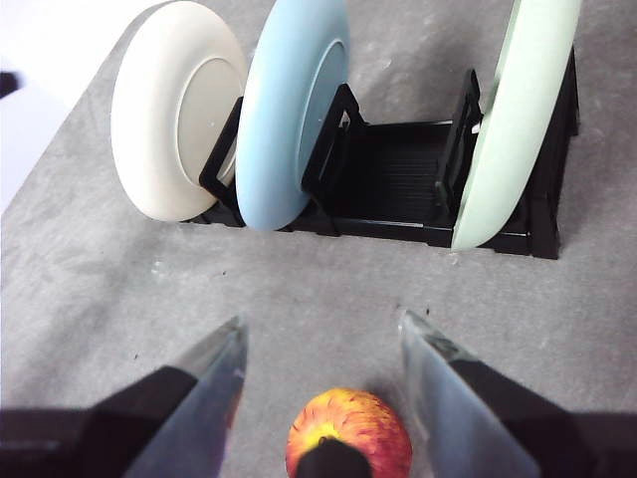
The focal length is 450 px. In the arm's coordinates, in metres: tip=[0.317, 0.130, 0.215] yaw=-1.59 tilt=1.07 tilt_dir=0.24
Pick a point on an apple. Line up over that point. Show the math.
Apple: pixel (352, 417)
Where the gripper would land: (459, 455)
Offset right in the picture ≈ -0.047 m
Offset up in the picture ≈ 0.012 m
Picture right, in the arm's axes = (cos(yaw), sin(yaw)) = (cos(-1.59), sin(-1.59)) = (-0.019, -1.000)
Picture up, in the arm's axes = (-sin(yaw), cos(yaw)) = (1.000, -0.019)
Move = offset right * picture right + offset up * picture up = -0.047 * (-0.019, -1.000) + 0.012 * (1.000, -0.019) = (0.013, 0.047) m
New position = tip + move = (0.317, 0.130) + (0.013, 0.047) = (0.330, 0.177) m
Distance to move = sqrt(0.013^2 + 0.047^2) = 0.049 m
Lined up before moving (within 0.02 m)? 0.049 >= 0.02, so no
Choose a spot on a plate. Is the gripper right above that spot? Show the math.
Plate: pixel (180, 84)
Where the gripper would land: (459, 455)
Offset right in the picture ≈ -0.153 m
Offset up in the picture ≈ 0.265 m
Picture right, in the arm's axes = (cos(yaw), sin(yaw)) = (cos(-1.59), sin(-1.59)) = (-0.019, -1.000)
Picture up, in the arm's axes = (-sin(yaw), cos(yaw)) = (1.000, -0.019)
Move = offset right * picture right + offset up * picture up = -0.153 * (-0.019, -1.000) + 0.265 * (1.000, -0.019) = (0.268, 0.148) m
New position = tip + move = (0.317, 0.130) + (0.268, 0.148) = (0.585, 0.278) m
Distance to move = sqrt(0.268^2 + 0.148^2) = 0.306 m
Lined up (within 0.02 m)? 0.306 >= 0.02, so no
